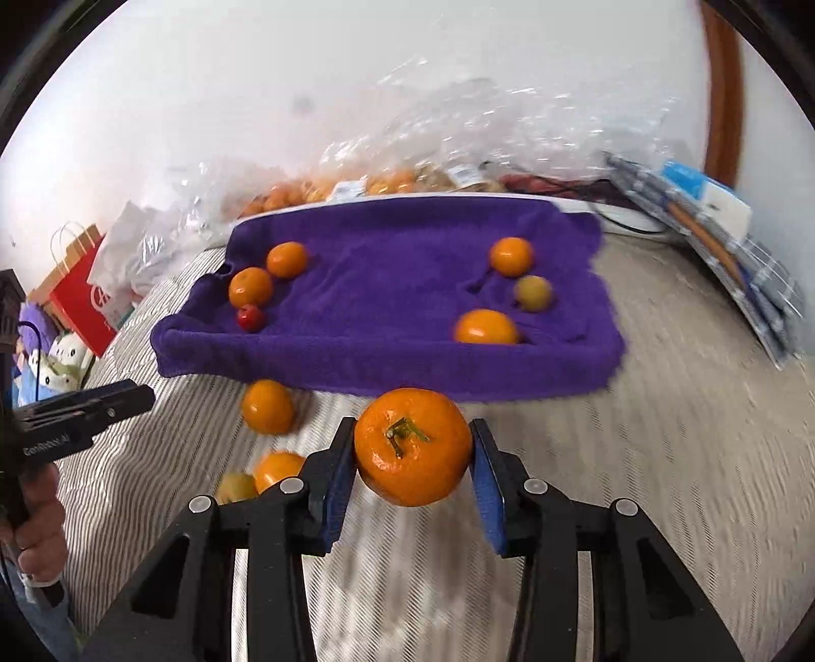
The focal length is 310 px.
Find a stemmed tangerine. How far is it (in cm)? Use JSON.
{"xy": [413, 447], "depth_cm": 9.5}
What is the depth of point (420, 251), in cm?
28.0
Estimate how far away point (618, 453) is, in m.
0.139
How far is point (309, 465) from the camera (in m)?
0.087
